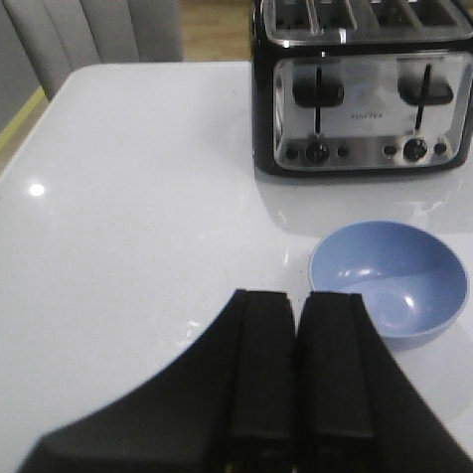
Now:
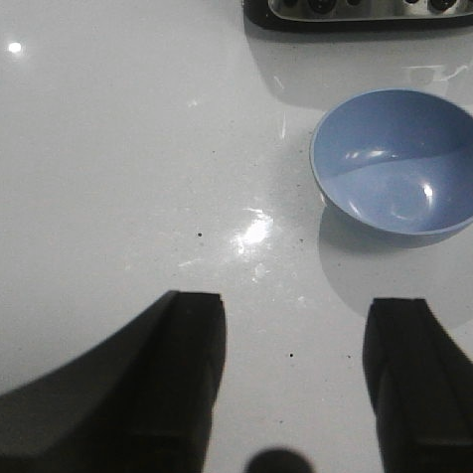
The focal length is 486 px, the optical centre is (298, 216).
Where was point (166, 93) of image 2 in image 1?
[188, 226]
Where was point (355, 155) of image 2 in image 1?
[347, 273]
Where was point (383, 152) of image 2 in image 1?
[370, 271]
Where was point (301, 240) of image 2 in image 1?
hidden
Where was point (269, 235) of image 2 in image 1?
hidden
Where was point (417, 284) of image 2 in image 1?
hidden
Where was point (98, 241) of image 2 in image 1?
[123, 351]
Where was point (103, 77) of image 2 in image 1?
[136, 213]
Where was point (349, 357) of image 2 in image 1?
hidden
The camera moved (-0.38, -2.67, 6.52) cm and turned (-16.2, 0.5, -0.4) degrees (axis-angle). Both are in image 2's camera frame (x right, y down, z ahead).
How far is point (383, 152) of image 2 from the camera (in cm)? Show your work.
Same point in image 1: (370, 271)
Lens distortion: small
Corrected for the turn = (370, 271) rotated by (16.2, -0.5, 0.4) degrees = (366, 133)
Parallax in y = 133 - 152 = -19 px
Pixels from centre = 133 - 216 = -83 px
Depth = (focal length * move down - pixels from centre * move ahead) / parallax = (486 * (-2.67) - (-83) * 6.52) / (-19) = (-1297.62 - (-541.16)) / (-19) = -756.46 / (-19) = 39.8 cm
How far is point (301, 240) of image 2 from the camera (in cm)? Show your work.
Same point in image 1: hidden, so can't triangulate
Estimated depth ~ 37.1 cm
